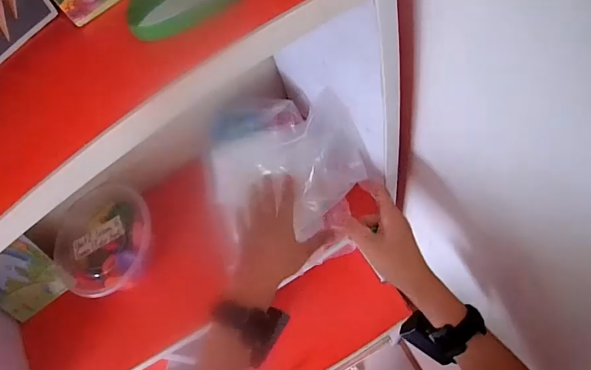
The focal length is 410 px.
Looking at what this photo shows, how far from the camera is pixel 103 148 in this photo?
20.8 cm

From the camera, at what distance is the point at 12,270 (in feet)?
1.696

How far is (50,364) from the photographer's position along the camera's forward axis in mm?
526

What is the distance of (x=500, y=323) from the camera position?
0.448 m

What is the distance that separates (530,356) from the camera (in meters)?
0.385

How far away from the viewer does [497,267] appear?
410 millimetres

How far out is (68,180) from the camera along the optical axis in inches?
8.17

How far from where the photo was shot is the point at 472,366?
1.175 ft

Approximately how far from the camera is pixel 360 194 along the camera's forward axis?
0.475 metres
